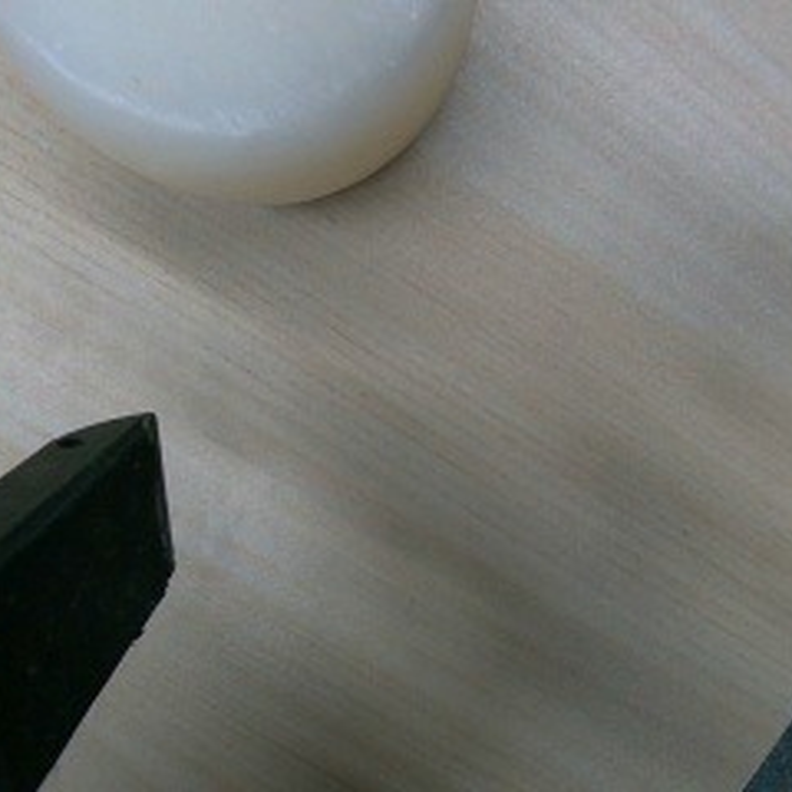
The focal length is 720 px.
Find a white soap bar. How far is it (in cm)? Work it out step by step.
Pixel: (226, 80)
Edge pixels: (41, 102), (440, 102)
Apparent size = 440 - 41 = 399 px
Actual size ~ 5.2 cm
Distance = focal length * actual size / apparent size = 720 * 5.2 / 399 = 9.4 cm
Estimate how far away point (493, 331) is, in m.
0.128
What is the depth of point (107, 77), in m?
0.085
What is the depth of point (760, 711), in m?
0.139
